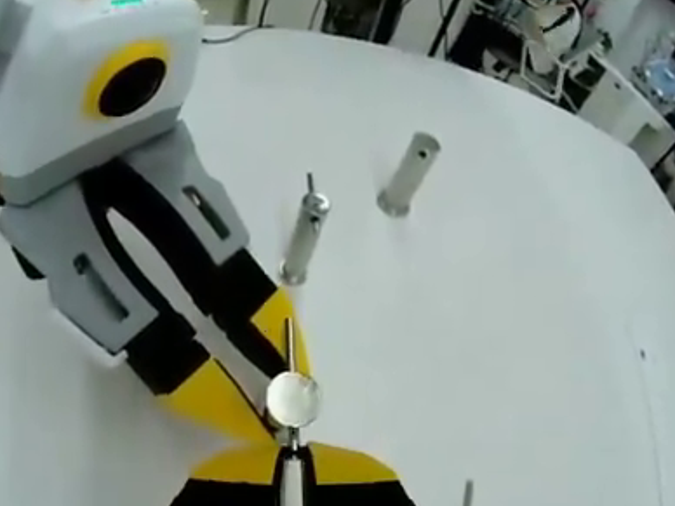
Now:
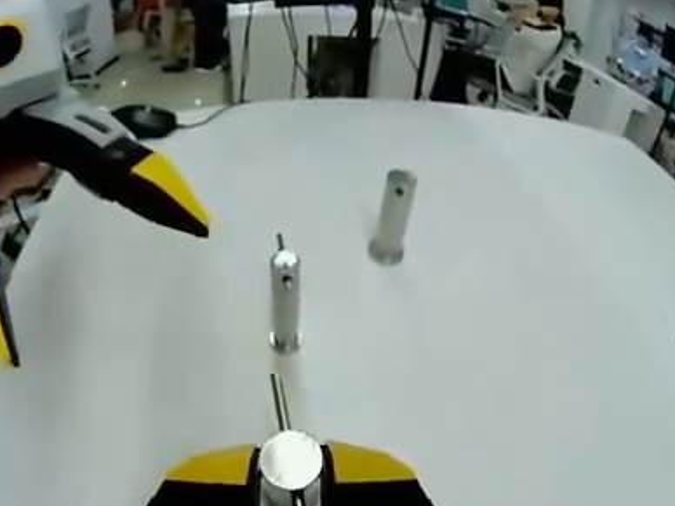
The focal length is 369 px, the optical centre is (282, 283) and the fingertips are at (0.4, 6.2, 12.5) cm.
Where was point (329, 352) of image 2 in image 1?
[330, 290]
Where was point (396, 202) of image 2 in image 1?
[417, 163]
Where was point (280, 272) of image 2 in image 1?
[310, 212]
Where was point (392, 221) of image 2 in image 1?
[407, 178]
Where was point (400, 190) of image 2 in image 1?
[423, 153]
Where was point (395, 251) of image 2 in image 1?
[402, 205]
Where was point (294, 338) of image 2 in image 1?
[303, 272]
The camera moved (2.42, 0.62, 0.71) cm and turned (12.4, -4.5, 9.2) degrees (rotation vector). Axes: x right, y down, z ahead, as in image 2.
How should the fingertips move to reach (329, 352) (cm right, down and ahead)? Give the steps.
Same point in image 1: (330, 290)
Lens distortion: small
With the camera's turn undone = (330, 290) rotated by (-12.4, 4.5, -9.2) degrees = (369, 361)
Disparity in x = 369 - 329 = 40 px
Pixels from centre = 369 - 282 = 87 px
Depth = (focal length · move right - pixels from centre · move ahead) / disparity = (369 · 2.42 - 87 · 0.71) / 40 = (892.98 - 61.77) / 40 = 831.21 / 40 = 20.8 cm
Right of the camera = (x - centre x) · depth / focal length = (329 - 282) · 20.8 / 369 = 2.6 cm
Down from the camera = (y - centre y) · depth / focal length = (352 - 283) · 20.8 / 369 = 3.9 cm
Offset = (right, down, depth) - fingertips = (2.6, 3.9, 20.8) - (0.4, 6.2, 12.5) = (2.2, -2.3, 8.3) cm
Between the fingers? no
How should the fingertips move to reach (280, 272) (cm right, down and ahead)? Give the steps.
Same point in image 1: (310, 212)
Lens distortion: small
With the camera's turn undone = (310, 212) rotated by (-12.4, 4.5, -9.2) degrees = (333, 286)
Disparity in x = 333 - 280 = 53 px
Pixels from centre = 333 - 282 = 51 px
Depth = (focal length · move right - pixels from centre · move ahead) / disparity = (369 · 2.42 - 51 · 0.71) / 53 = (892.98 - 36.21) / 53 = 856.77 / 53 = 16.2 cm
Right of the camera = (x - centre x) · depth / focal length = (280 - 282) · 16.2 / 369 = -0.1 cm
Down from the camera = (y - centre y) · depth / focal length = (272 - 283) · 16.2 / 369 = -0.5 cm
Offset = (right, down, depth) - fingertips = (-0.1, -0.5, 16.2) - (0.4, 6.2, 12.5) = (-0.5, -6.7, 3.7) cm
Between the fingers? no
